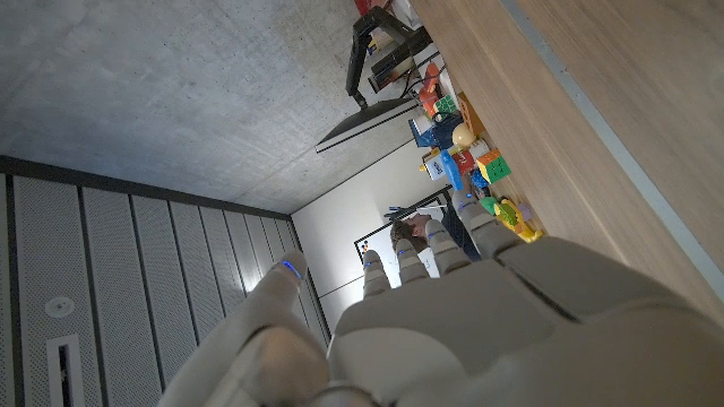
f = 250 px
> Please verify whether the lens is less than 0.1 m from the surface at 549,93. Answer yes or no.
No
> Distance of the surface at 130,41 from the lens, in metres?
About 0.85 m
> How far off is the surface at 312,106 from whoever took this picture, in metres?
About 1.44 m
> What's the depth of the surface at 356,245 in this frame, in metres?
About 2.04 m
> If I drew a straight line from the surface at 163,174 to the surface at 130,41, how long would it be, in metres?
About 0.71 m
